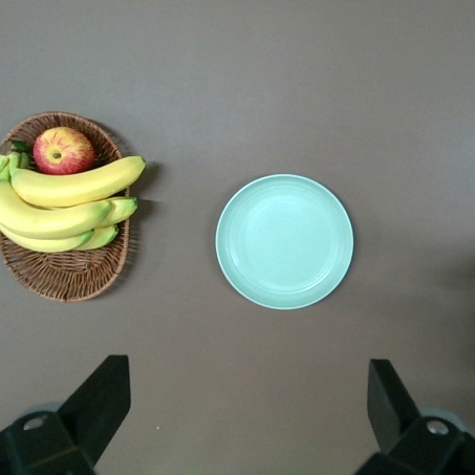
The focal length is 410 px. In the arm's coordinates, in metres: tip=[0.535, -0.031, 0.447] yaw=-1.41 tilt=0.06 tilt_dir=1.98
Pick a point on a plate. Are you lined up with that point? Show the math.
Plate: at (283, 242)
Going straight down, the gripper lands at: (284, 239)
Offset right in the picture ≈ -0.002 m
Offset up in the picture ≈ -0.006 m
Picture right, in the arm's axes = (cos(yaw), sin(yaw)) = (cos(-1.41), sin(-1.41)) = (0.160, -0.987)
Picture up, in the arm's axes = (-sin(yaw), cos(yaw)) = (0.987, 0.160)
Move = offset right · picture right + offset up · picture up = -0.002 · (0.160, -0.987) + (-0.006) · (0.987, 0.160) = (-0.006, 0.001) m
Target = tip + move = (0.535, -0.031) + (-0.006, 0.001) = (0.529, -0.030) m
Distance to move = √((-0.006)² + 0.001²) = 0.006 m
Lined up (within 0.02 m)? 0.006 < 0.02, so yes
